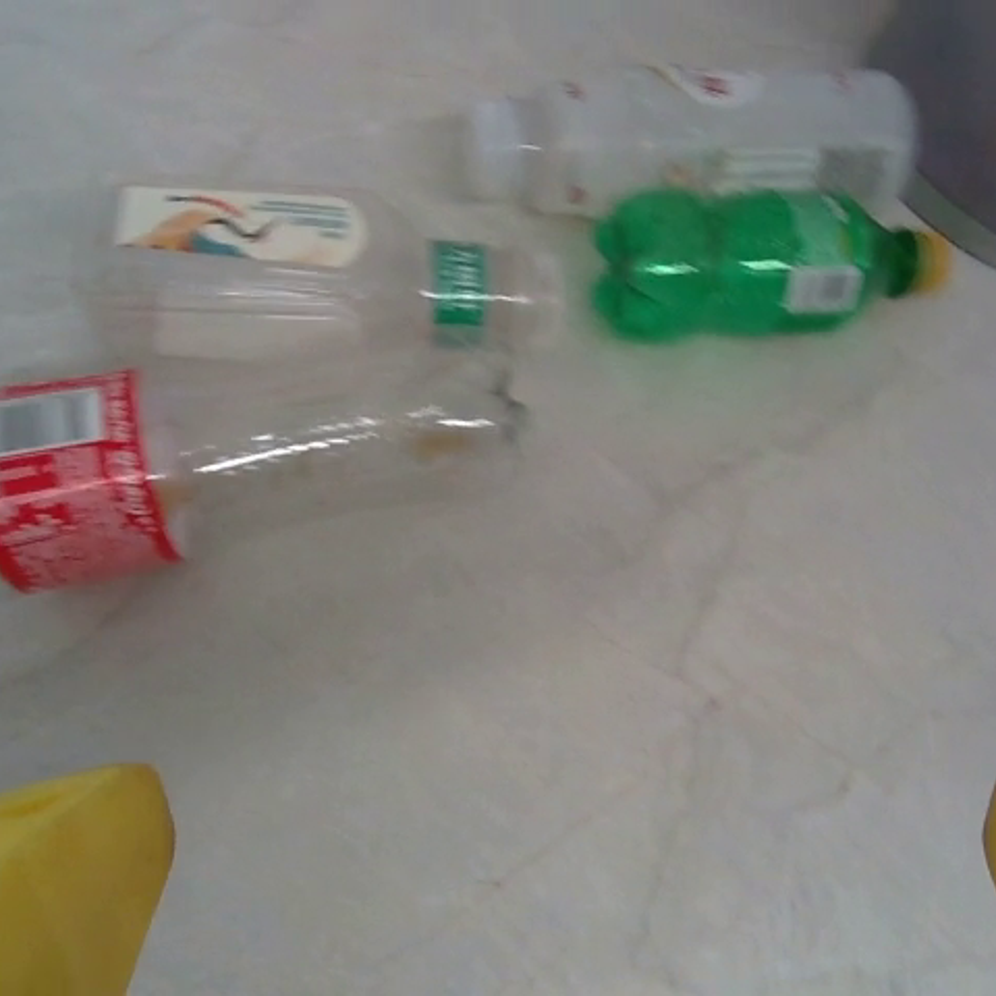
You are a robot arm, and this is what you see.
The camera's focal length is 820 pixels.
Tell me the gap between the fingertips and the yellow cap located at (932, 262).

roughly 34.2 cm

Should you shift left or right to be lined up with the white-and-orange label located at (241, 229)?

left

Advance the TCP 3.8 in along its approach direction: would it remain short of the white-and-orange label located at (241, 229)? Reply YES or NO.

YES

